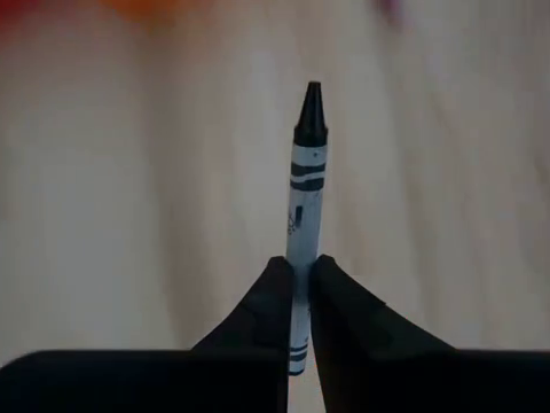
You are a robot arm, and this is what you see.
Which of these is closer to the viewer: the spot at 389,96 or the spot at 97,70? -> spot at 389,96
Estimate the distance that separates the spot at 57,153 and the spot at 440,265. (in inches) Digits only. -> 9.5
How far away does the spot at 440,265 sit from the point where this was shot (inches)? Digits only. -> 7.7
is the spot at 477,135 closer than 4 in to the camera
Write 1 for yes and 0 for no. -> 0
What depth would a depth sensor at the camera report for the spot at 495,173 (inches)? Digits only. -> 7.5
